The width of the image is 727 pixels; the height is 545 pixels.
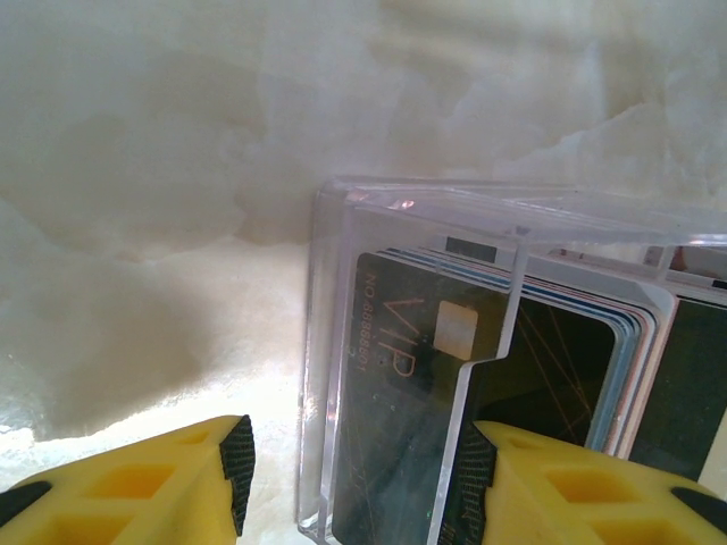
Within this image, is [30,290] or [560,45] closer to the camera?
[30,290]

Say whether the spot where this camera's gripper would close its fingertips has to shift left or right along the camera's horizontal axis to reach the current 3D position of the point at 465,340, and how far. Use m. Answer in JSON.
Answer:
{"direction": "right", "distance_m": 0.020}

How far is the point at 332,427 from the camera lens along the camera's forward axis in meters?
0.12

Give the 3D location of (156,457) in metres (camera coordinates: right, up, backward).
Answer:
(-0.032, -0.029, -0.072)

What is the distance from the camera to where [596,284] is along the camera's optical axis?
0.08m

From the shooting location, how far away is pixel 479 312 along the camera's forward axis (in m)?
0.09

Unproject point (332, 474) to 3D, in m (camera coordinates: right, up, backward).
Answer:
(-0.006, -0.053, -0.120)

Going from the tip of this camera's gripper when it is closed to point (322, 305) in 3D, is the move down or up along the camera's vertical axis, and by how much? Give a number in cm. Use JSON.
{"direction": "up", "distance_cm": 2.7}

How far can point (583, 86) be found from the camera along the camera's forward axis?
0.13 meters

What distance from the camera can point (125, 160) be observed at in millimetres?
81

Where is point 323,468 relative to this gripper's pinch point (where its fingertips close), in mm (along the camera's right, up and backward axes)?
(-10, -20, -32)

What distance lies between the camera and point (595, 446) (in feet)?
0.26

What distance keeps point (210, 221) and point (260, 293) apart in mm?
20

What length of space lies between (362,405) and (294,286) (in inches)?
1.31

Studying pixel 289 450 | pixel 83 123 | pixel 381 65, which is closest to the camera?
pixel 83 123

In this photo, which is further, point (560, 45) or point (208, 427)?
point (560, 45)

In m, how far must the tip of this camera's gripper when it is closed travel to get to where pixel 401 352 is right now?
0.02

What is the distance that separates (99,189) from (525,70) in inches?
4.26

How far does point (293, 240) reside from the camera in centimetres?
10.3

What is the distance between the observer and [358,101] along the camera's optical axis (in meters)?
0.10

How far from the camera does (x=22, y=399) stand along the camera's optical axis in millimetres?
85

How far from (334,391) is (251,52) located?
8.0 cm

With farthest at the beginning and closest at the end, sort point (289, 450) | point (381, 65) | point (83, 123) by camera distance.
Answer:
1. point (289, 450)
2. point (381, 65)
3. point (83, 123)

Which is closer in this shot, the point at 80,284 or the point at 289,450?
the point at 80,284

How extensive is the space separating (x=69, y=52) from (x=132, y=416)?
7.2 cm

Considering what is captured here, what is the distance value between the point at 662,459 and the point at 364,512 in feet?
0.22

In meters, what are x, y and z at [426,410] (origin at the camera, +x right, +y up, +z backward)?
(0.015, -0.028, -0.094)
